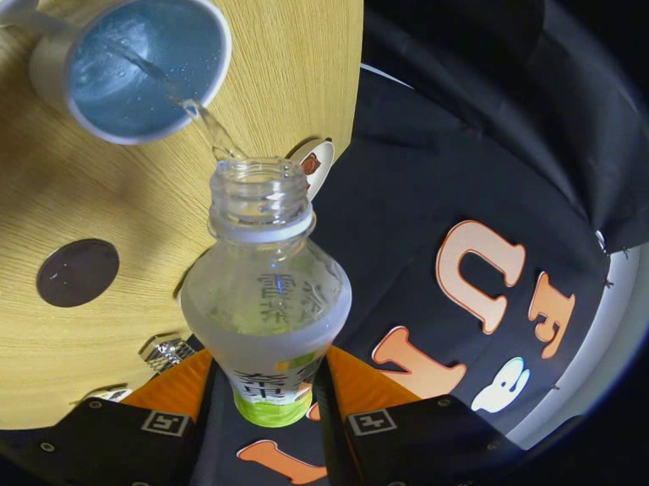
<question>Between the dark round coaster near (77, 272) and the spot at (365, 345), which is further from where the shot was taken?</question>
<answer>the spot at (365, 345)</answer>
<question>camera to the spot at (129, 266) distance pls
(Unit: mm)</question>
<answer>approximately 240 mm</answer>
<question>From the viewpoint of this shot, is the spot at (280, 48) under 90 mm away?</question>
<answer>no</answer>
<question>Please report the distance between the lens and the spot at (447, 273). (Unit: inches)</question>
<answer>approximately 27.5 in</answer>
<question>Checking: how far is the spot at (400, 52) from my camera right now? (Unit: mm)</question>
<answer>approximately 718 mm</answer>
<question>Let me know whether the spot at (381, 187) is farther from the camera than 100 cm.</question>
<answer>no</answer>
